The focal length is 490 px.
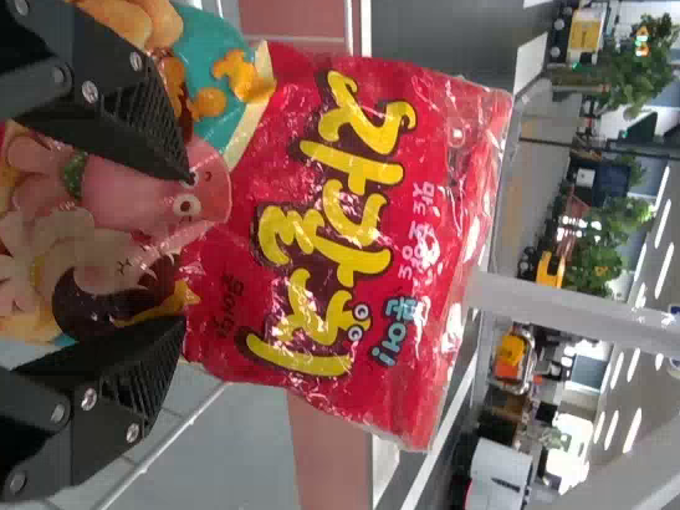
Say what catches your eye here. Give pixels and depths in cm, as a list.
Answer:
- red bag [330, 228]: 18.4 cm

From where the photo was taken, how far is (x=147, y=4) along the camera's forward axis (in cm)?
16.2

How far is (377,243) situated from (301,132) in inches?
1.98

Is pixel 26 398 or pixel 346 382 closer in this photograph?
pixel 26 398

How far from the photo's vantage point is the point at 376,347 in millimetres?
193

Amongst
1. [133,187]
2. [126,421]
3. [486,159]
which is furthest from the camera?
[486,159]

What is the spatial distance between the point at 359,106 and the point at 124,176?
3.47 inches

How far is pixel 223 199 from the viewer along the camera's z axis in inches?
6.95

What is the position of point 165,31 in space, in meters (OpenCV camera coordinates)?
(-0.060, -0.078, 0.169)

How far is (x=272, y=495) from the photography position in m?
2.393

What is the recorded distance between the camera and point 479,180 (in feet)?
0.686

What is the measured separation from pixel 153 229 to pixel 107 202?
0.018 metres

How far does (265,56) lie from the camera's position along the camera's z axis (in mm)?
183

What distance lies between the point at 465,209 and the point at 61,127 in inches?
5.80

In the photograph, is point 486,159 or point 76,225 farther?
point 486,159

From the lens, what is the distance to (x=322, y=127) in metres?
0.183

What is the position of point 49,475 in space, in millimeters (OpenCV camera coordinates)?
(-65, 50, 113)

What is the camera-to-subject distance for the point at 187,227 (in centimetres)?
17.4
